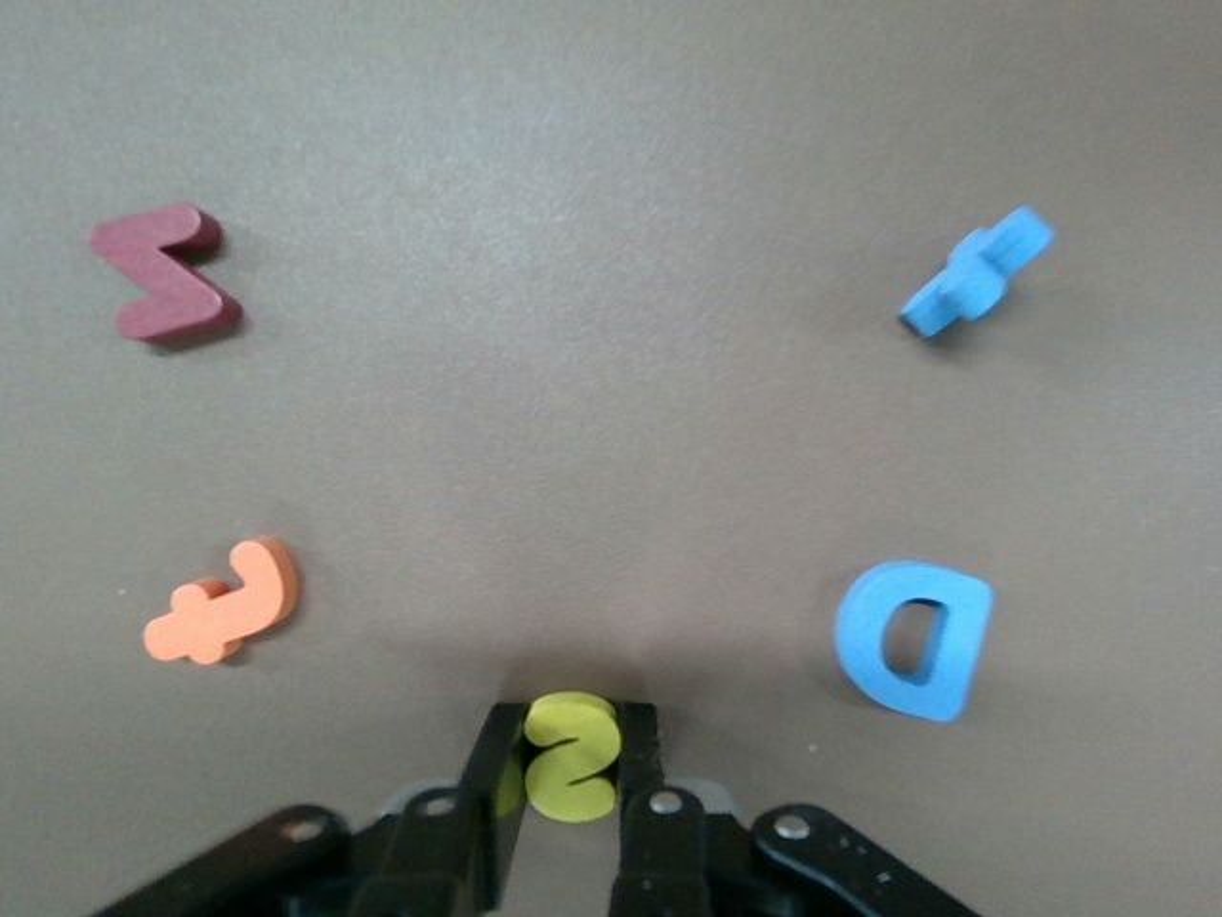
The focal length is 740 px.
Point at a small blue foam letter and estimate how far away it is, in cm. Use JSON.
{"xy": [976, 272], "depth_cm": 13.8}
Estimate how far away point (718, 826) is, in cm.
12.0
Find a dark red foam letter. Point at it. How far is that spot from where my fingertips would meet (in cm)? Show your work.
Where the fingertips would meet: at (570, 746), depth ≈ 16.4 cm
Dark red foam letter: at (167, 276), depth ≈ 14.7 cm
Ahead = object depth − fingertip depth = 14.7 − 16.4 = -1.7 cm
Right of the fingertips ≈ -8.0 cm
Down from the fingertips ≈ -10.0 cm
Straight-line distance = √(ahead² + right² + down²) = √((-1.7)² + (-8.0)² + (-10.0)²) = 12.9 cm
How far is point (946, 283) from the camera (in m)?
0.143
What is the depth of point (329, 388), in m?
0.156
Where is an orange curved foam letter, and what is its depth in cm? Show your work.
Pixel: (226, 600)
Edges: (156, 658), (293, 558)
Size in the image = √((293 − 156)² + (658 − 558)²) = 170 px
Physical size ≈ 3.3 cm
Depth = focal length × physical size / size in the image = 740 × 3.3 / 170 = 14.4 cm
